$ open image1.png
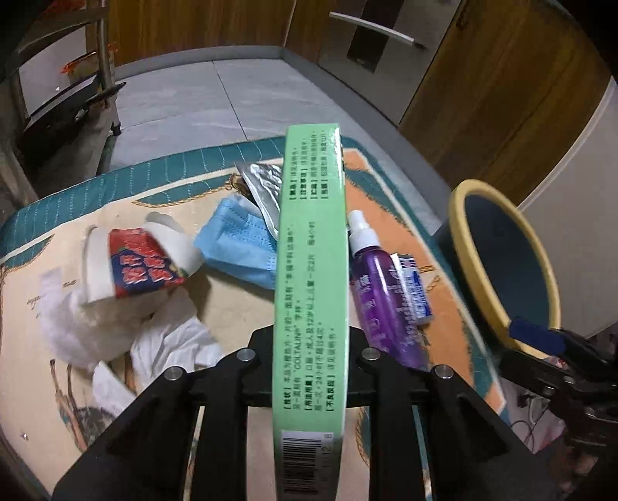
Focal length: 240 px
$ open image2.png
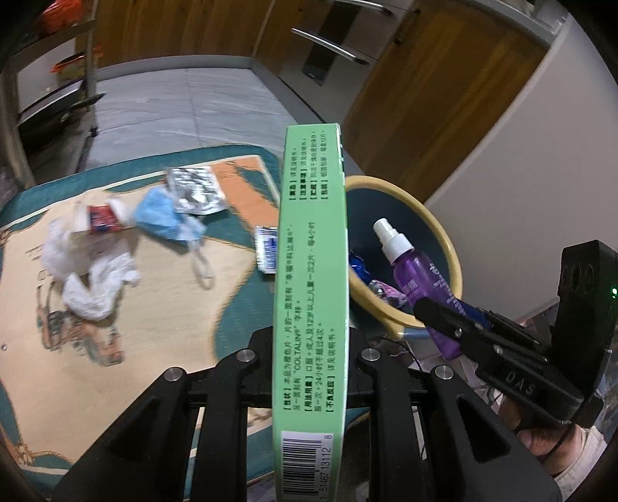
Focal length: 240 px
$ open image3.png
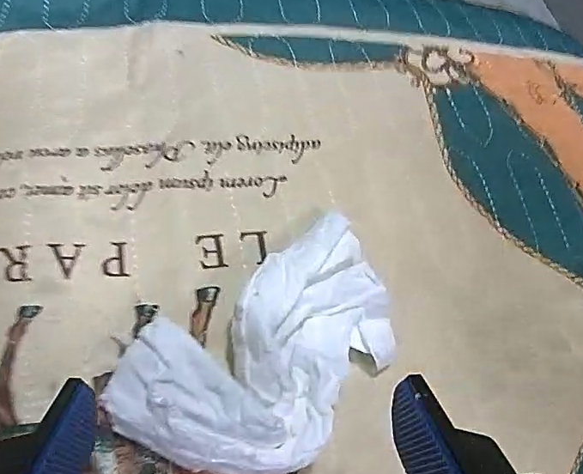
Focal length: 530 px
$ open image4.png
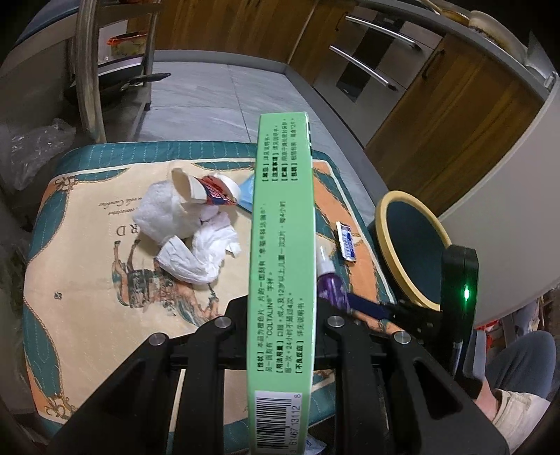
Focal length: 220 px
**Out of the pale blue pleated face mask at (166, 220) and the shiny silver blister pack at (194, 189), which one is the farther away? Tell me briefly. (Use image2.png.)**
Farther: the shiny silver blister pack

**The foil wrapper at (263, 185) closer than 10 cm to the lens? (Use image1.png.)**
no

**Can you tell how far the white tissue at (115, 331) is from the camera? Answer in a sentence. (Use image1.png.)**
The white tissue at (115, 331) sits about 8.9 cm away.

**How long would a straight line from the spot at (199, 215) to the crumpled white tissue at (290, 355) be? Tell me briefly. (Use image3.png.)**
6.1 cm

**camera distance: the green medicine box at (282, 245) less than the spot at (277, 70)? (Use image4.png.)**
yes

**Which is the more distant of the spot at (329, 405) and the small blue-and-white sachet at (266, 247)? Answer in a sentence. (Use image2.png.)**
The small blue-and-white sachet at (266, 247) is further away.

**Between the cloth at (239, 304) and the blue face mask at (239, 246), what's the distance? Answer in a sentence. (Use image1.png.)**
It comes to 3.8 cm.

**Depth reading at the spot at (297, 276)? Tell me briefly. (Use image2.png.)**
About 6.9 cm from the camera.

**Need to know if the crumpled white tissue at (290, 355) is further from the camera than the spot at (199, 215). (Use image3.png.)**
no

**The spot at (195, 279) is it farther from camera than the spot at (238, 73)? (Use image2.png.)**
no

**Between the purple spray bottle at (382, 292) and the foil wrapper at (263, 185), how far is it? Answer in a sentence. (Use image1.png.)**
They're about 11.6 cm apart.

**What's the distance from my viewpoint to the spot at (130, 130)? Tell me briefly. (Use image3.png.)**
Approximately 18.8 cm.

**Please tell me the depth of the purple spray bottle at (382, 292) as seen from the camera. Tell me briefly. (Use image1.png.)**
Roughly 14.5 cm from the viewpoint.

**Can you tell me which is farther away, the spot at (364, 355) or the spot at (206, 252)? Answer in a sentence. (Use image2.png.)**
It would be the spot at (206, 252).

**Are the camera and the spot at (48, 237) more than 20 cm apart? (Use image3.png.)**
no

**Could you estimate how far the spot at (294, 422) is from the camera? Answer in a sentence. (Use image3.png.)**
I'd say 14.0 cm.

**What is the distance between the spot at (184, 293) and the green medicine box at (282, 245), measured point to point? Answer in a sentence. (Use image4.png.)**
My estimate is 17.8 cm.

